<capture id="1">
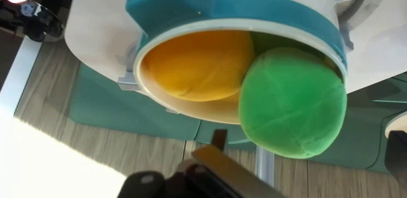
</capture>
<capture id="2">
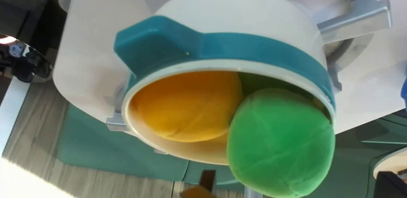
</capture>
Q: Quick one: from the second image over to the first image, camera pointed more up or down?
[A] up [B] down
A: [B]
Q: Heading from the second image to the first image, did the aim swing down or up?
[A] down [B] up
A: [A]
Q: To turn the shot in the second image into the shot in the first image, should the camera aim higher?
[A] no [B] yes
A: [A]
